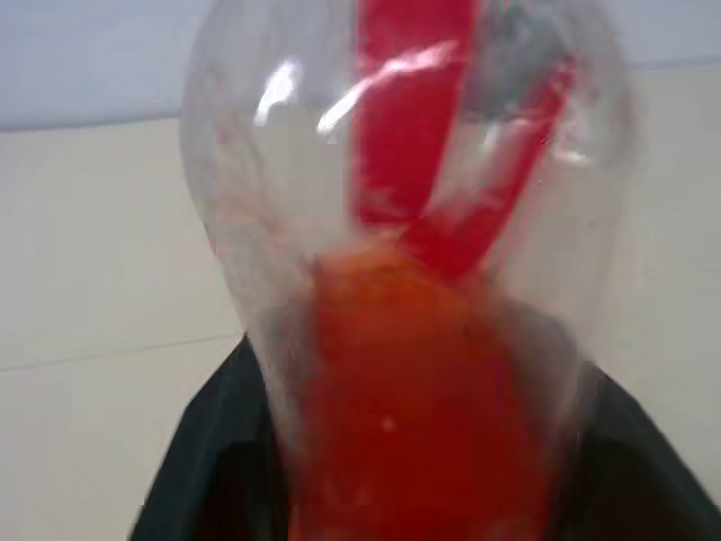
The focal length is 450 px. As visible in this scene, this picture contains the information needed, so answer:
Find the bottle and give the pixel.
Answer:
(406, 225)

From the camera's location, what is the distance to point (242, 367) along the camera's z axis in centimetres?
7.1

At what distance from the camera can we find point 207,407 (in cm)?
6.6

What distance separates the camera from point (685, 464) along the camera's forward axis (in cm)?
6.5
